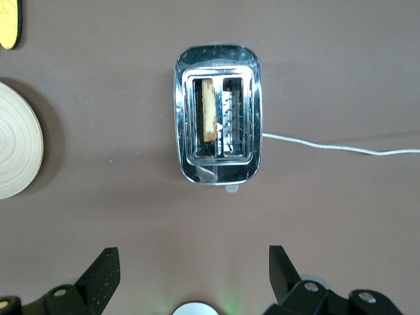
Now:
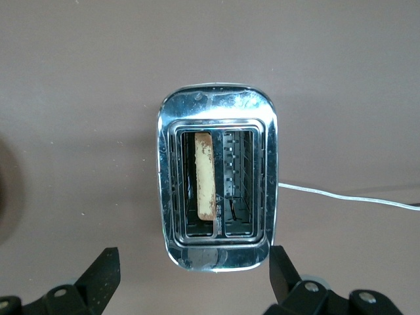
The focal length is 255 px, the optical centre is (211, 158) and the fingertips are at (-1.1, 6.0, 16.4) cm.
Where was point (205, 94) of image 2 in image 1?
[209, 50]
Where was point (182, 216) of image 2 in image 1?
[193, 142]
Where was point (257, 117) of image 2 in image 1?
[247, 67]
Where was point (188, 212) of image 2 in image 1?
[196, 141]
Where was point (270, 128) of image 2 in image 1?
[255, 75]
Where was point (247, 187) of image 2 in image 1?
[240, 126]
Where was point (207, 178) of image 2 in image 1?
[211, 105]
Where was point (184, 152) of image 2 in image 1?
[194, 96]
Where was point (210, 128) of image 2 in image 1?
[212, 75]
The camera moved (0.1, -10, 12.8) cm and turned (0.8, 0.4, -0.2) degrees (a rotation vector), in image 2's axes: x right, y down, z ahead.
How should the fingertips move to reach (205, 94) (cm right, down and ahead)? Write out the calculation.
In image 1: (209, 50)
Lens distortion: small
With the camera's turn undone = (209, 50) rotated by (-0.8, -0.4, 0.2) degrees = (208, 54)
Disparity in y = 54 - 94 = -40 px
Pixels from centre = 54 - 158 = -104 px
Depth = (focal length * move down - pixels from centre * move ahead) / disparity = (255 * (-10) - (-104) * 12.8) / (-40) = (-2550 - (-1331.2)) / (-40) = -1218.8 / (-40) = 30.5 cm
Right of the camera = (x - centre x) * depth / focal length = (205 - 211) * 30.5 / 255 = -0.7 cm
Down from the camera = (y - centre y) * depth / focal length = (94 - 158) * 30.5 / 255 = -7.7 cm
From the fingertips = (right, down, depth) - fingertips = (-0.7, -7.7, 30.5) - (-1.1, 6.0, 16.4) = (0.4, -13.7, 14.1) cm
Is that point where the fingertips would close? no
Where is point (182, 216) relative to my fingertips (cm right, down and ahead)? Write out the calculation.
In image 1: (193, 142)
Lens distortion: small
With the camera's turn undone = (193, 142) rotated by (-0.8, -0.4, 0.2) degrees = (191, 145)
Disparity in y = 145 - 216 = -71 px
Pixels from centre = 145 - 158 = -13 px
Depth = (focal length * move down - pixels from centre * move ahead) / disparity = (255 * (-10) - (-13) * 12.8) / (-71) = (-2550 - (-166.4)) / (-71) = -2383.6 / (-71) = 33.6 cm
Right of the camera = (x - centre x) * depth / focal length = (182 - 211) * 33.6 / 255 = -3.8 cm
Down from the camera = (y - centre y) * depth / focal length = (216 - 158) * 33.6 / 255 = 7.6 cm
From the fingertips = (right, down, depth) - fingertips = (-3.8, 7.6, 33.6) - (-1.1, 6.0, 16.4) = (-2.7, 1.6, 17.2) cm
Is that point where the fingertips would close? no
